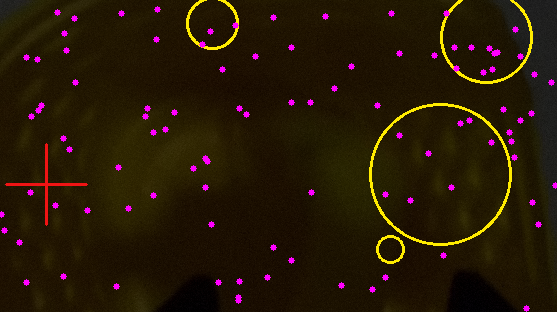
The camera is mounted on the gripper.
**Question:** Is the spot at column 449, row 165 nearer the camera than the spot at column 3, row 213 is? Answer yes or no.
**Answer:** No

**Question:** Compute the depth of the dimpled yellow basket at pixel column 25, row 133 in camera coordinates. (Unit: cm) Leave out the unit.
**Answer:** 18.2

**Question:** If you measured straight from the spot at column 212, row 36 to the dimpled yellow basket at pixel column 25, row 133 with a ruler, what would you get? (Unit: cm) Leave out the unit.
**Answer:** 7.8

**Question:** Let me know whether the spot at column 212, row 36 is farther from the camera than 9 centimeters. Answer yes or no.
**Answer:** Yes

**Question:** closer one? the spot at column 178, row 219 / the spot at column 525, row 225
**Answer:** spot at column 525, row 225

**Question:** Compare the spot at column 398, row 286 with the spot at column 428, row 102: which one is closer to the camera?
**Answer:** spot at column 428, row 102

